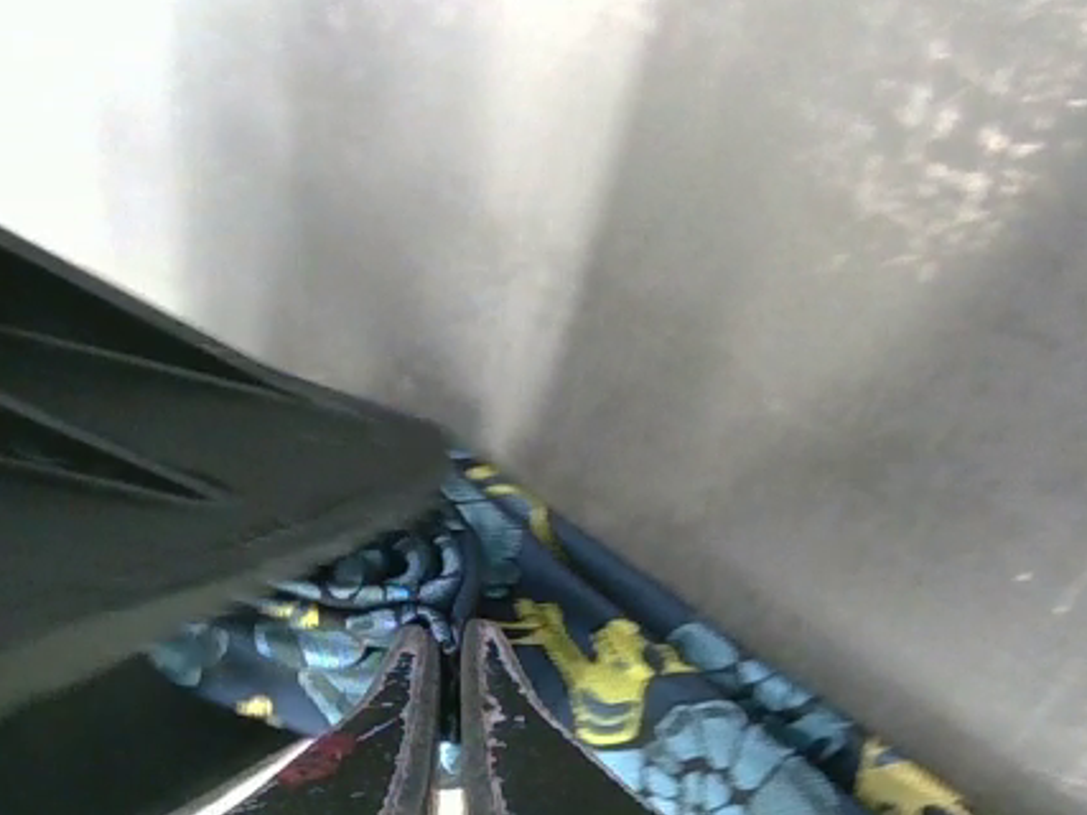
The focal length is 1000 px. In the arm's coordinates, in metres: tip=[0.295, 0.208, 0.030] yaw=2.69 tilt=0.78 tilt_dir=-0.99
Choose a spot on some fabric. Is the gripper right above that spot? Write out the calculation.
Fabric: at (721, 742)
Where the gripper would land: (529, 592)
Error right in the image ≈ 0.040 m
Error up in the image ≈ 0.000 m
Image right, in the arm's axes = (cos(yaw), sin(yaw)) = (cos(2.69), sin(2.69)) = (-0.900, 0.436)
Image up, in the arm's axes = (-sin(yaw), cos(yaw)) = (-0.436, -0.900)
Move = error right · image right + error up · image up = 0.040 · (-0.900, 0.436) + 0.000 · (-0.436, -0.900) = (-0.036, 0.017) m
Goal = tip + move = (0.295, 0.208) + (-0.036, 0.017) = (0.259, 0.225) m
Distance to move = √((-0.036)² + 0.017²) = 0.040 m
Lined up (within 0.02 m)? 0.040 ≥ 0.02, so no
